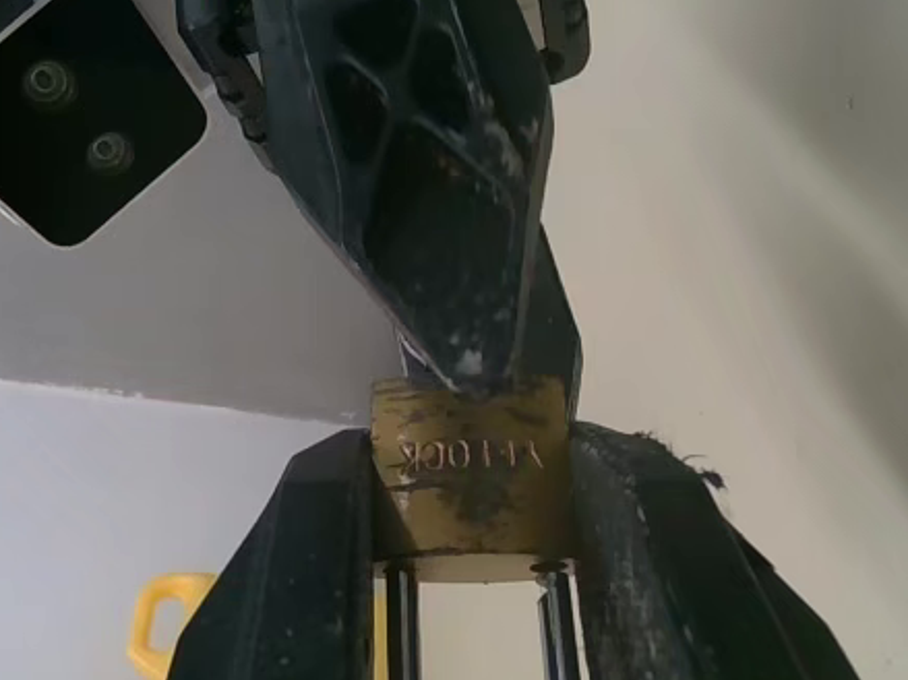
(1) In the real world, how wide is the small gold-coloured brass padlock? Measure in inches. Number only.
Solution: 0.8
